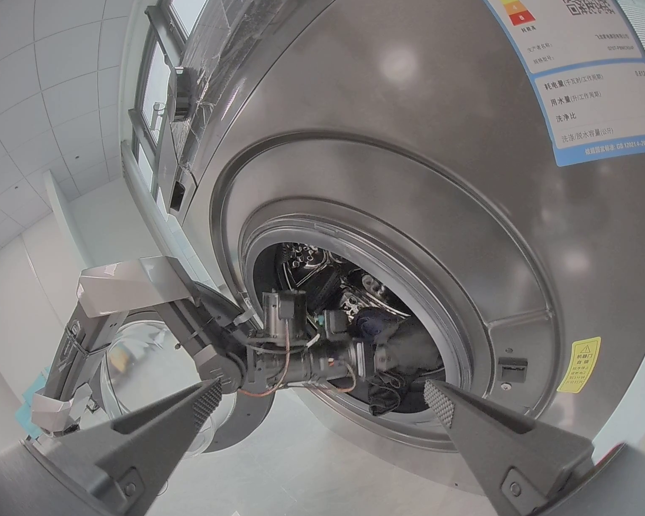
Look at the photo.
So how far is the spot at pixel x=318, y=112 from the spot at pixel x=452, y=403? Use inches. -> Straight line: 6.4 inches.
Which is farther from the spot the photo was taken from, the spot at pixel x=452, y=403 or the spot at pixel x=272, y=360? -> The spot at pixel x=272, y=360 lies farther out.
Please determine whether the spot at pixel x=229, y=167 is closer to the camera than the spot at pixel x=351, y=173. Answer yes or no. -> No
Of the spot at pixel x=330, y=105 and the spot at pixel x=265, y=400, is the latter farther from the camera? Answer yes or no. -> Yes
